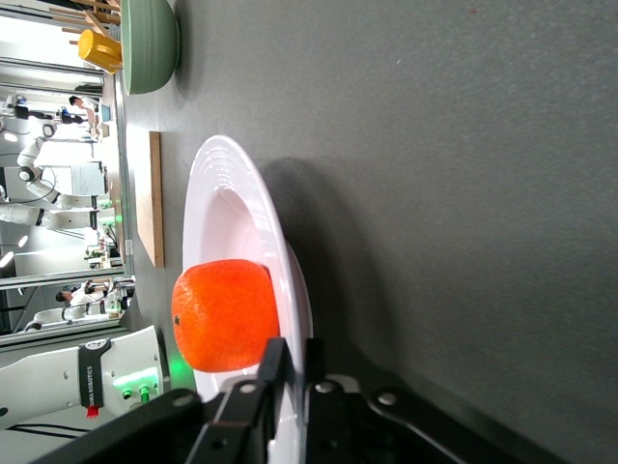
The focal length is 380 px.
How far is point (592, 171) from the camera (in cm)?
8.3
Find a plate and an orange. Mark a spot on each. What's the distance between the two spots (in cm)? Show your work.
Plate: at (230, 215), depth ≈ 25.7 cm
Orange: at (224, 306), depth ≈ 19.2 cm
Difference across the image ≈ 5.2 cm
Depth difference = 25.7 - 19.2 = 6.5 cm
Straight-line distance = √(difference across the image² + depth difference²) = √(5.2² + 6.5²) = 8.3 cm
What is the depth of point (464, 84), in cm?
11.0
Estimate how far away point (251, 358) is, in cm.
19.8
